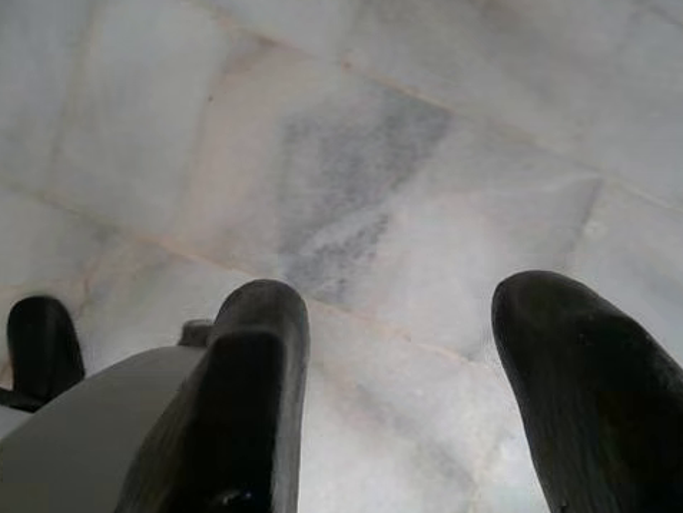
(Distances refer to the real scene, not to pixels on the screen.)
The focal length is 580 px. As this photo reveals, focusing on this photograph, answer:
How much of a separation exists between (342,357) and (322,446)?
0.10 metres

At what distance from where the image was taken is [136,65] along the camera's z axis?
598mm

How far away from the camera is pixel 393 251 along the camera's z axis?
24.20 inches

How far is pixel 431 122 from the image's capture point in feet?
2.01

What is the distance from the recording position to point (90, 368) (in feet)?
1.96

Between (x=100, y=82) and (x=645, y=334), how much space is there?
2.059 feet

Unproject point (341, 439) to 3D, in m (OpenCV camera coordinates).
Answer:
(-0.001, 0.195, 0.614)

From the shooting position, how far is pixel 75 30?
1.949 feet

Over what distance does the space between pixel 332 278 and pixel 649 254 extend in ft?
1.11

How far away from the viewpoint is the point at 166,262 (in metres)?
0.60

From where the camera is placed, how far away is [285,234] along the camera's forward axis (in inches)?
24.02

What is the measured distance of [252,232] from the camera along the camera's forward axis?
608 mm

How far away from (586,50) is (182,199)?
0.45 m

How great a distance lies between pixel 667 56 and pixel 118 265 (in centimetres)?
62.2

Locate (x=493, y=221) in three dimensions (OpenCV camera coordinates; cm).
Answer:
(16.0, -3.7, 61.8)

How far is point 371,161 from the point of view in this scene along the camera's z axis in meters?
0.61

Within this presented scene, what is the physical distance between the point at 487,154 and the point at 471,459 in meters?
0.33

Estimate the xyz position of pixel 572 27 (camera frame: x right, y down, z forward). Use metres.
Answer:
(0.242, -0.240, 0.621)
